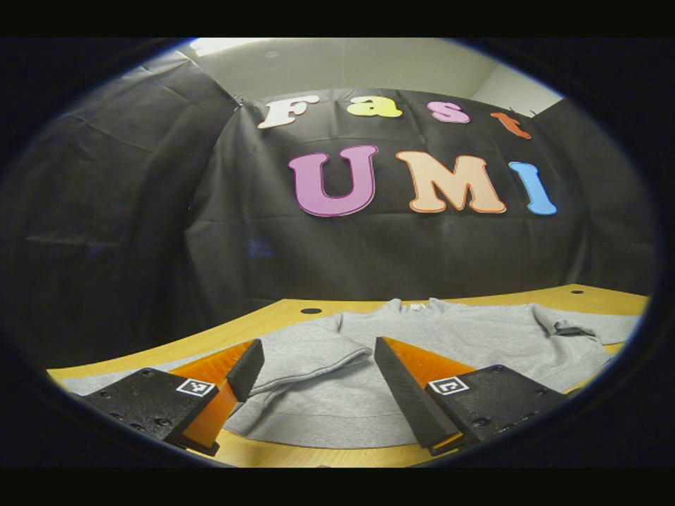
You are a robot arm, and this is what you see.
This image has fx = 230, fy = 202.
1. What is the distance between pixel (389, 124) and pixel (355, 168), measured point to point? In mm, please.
295mm
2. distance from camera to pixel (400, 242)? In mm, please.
731mm
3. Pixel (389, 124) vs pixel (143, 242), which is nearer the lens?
Pixel (143, 242)
